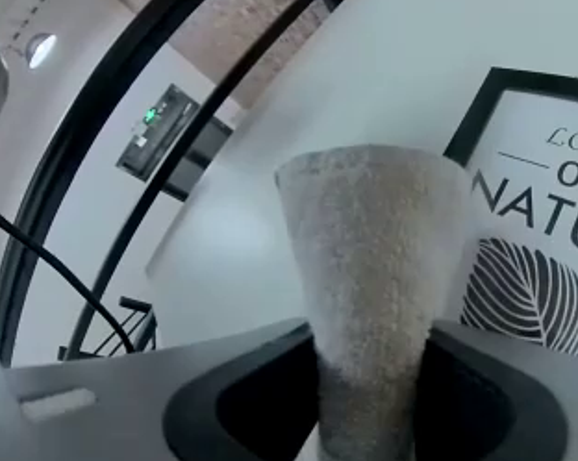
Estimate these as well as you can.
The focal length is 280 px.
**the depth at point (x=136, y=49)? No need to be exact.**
Approx. 0.48 metres

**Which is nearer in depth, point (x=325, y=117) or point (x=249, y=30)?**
Point (x=325, y=117)

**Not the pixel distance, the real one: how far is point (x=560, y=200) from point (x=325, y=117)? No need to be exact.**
Approx. 0.21 metres

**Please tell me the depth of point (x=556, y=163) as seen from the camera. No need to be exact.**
Approx. 0.09 metres

